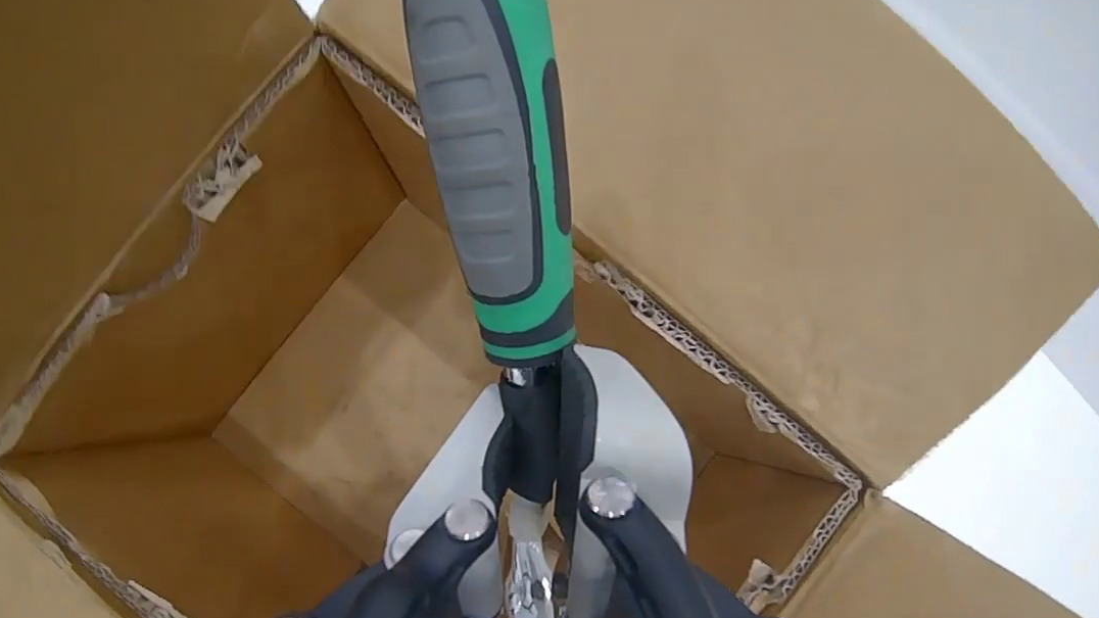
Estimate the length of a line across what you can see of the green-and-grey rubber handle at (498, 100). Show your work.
True span ≈ 2.5 cm
Endpoints: (421, 112), (559, 92)
Span in pixels = √((559 - 421)² + (112 - 92)²) = 139 px
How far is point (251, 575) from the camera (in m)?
0.26
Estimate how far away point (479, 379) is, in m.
0.35
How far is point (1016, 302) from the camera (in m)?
0.18
